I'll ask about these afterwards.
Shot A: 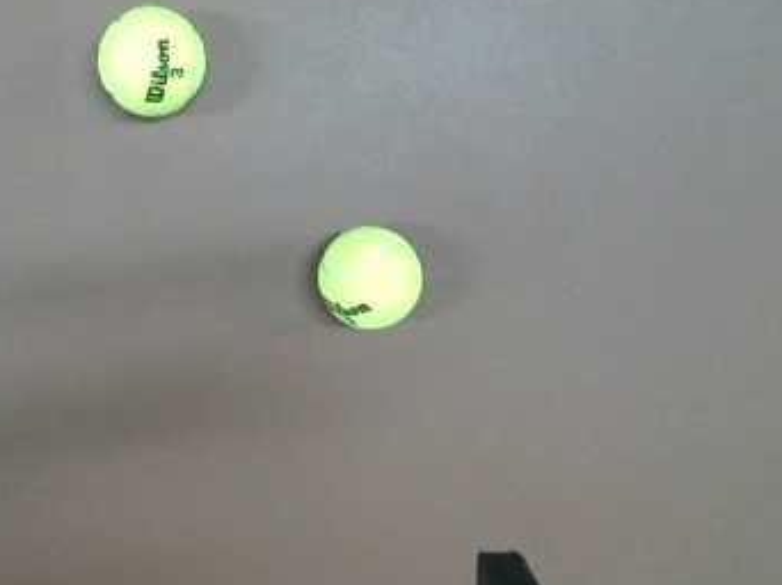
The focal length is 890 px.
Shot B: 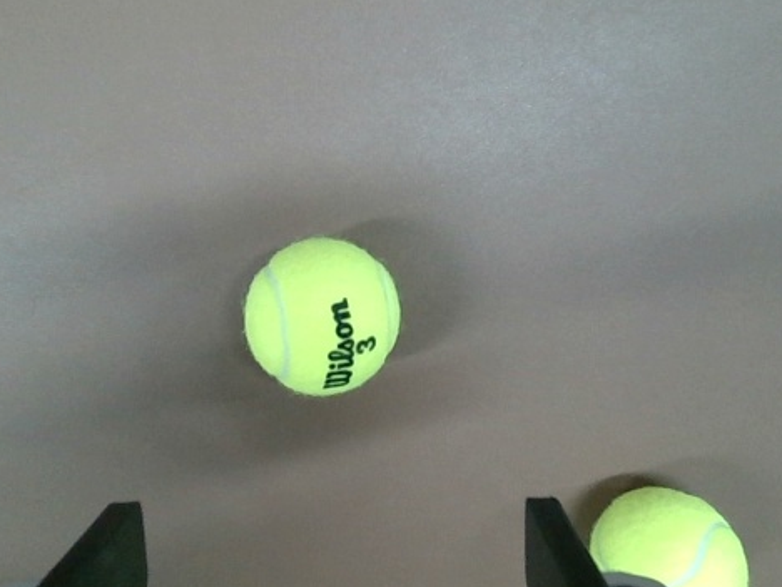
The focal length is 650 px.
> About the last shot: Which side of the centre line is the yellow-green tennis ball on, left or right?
Right
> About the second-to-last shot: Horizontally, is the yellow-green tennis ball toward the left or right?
Left
